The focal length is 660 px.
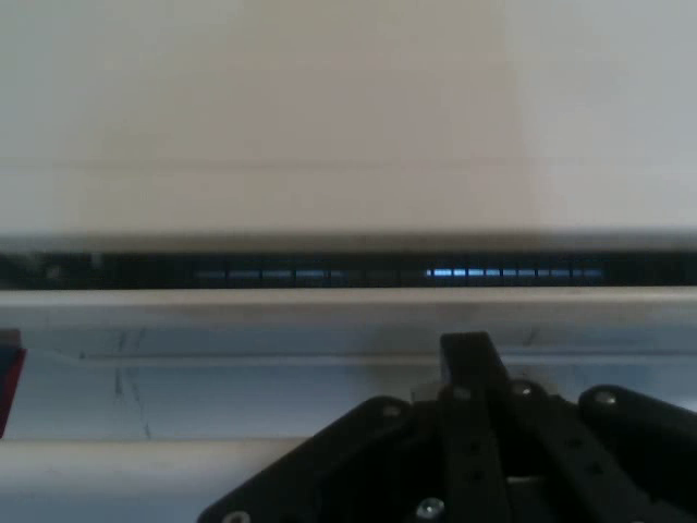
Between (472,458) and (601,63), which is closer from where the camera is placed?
(472,458)

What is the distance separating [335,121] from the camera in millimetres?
200

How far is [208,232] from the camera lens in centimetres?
19.1

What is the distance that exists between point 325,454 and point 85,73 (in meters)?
0.150

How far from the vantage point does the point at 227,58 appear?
8.12 inches

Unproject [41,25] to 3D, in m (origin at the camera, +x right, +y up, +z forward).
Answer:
(-0.097, 0.075, 0.211)

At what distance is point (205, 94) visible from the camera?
0.203m

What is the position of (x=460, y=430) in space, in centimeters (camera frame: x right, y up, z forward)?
(2.0, -3.0, 11.8)

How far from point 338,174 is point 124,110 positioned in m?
0.068

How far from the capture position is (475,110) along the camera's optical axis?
200 mm

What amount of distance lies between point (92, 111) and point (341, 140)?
0.251ft

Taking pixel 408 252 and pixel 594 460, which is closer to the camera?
pixel 594 460

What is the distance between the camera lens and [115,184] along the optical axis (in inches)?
7.66

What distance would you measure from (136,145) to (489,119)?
4.18 inches

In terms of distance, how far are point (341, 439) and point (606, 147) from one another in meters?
0.128

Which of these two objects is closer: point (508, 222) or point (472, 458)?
point (472, 458)

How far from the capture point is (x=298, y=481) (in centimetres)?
10.8

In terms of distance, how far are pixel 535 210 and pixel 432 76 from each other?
52mm

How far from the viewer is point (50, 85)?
20.5cm

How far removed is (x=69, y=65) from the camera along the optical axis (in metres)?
0.206

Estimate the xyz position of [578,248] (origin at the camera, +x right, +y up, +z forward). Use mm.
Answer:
(68, 3, 196)
